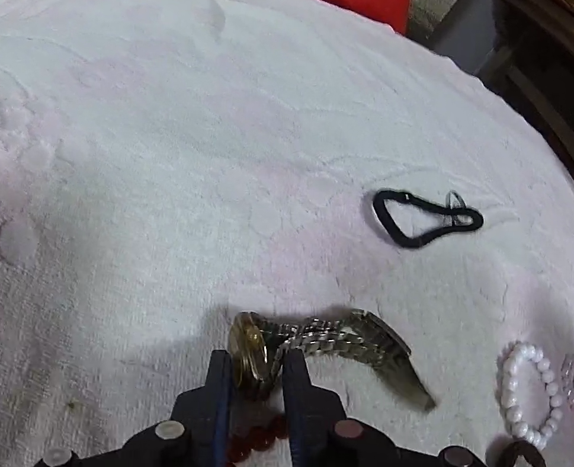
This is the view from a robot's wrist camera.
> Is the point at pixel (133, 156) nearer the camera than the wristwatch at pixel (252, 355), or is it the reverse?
The wristwatch.
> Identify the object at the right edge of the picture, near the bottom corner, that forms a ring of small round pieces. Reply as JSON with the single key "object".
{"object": "white beaded bracelet"}
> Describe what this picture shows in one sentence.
A dark two-fingered gripper is at a metal-banded wristwatch on a pale cloth, with a black loop and some beaded jewellery lying nearby.
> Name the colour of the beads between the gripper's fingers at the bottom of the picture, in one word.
Red
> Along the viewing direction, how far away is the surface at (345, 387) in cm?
12.9cm.
